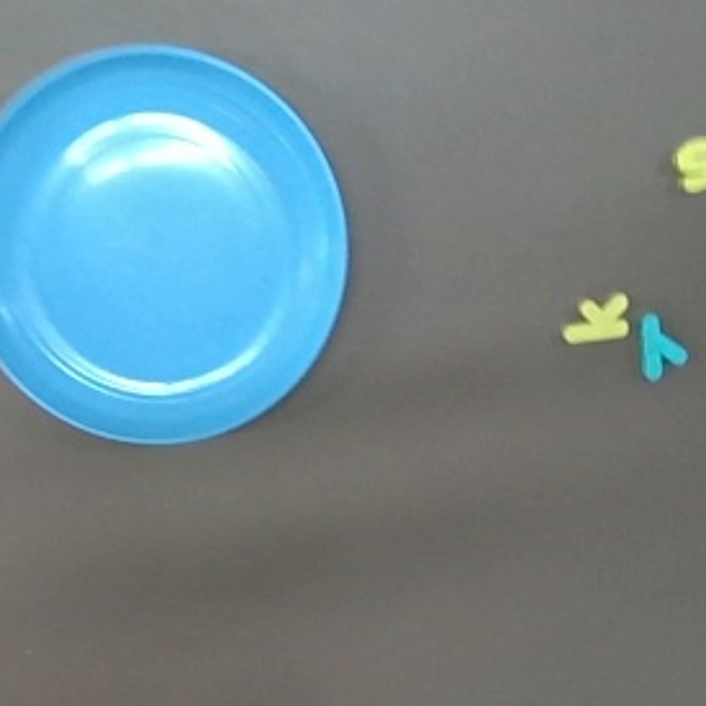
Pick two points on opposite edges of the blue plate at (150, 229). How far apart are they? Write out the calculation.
True size ~ 19.8 cm
Opposite edges: (151, 47), (151, 442)
Size in the image = 442 - 47 = 395 px
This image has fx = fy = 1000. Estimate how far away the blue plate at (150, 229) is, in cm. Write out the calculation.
Depth = focal length * true size / size in the image = 1000 * 19.8 / 395 = 50.1 cm
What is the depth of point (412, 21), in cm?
49.3
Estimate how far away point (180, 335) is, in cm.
53.0
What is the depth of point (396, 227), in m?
0.519
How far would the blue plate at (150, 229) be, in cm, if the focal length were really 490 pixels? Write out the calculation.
Depth = focal length * true size / size in the image = 490 * 19.8 / 395 = 24.6 cm
